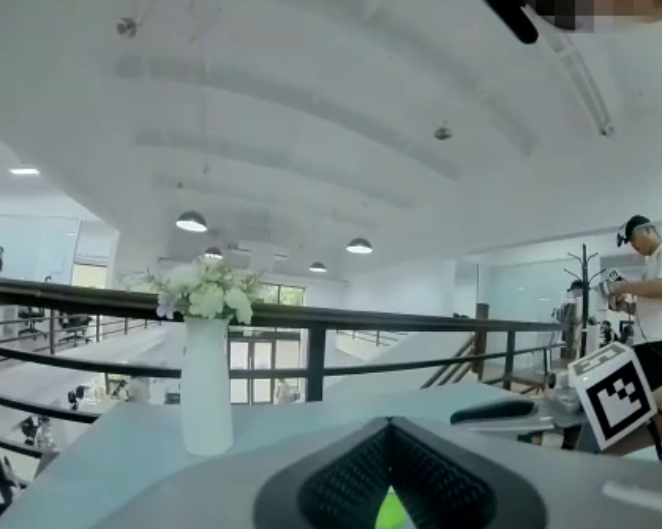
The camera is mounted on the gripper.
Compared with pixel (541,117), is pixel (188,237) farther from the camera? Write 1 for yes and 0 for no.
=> 1
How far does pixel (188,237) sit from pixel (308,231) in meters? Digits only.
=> 3.20
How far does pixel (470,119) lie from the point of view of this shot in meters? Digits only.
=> 2.83
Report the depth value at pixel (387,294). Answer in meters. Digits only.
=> 5.47
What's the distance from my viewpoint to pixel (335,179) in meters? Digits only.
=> 4.92
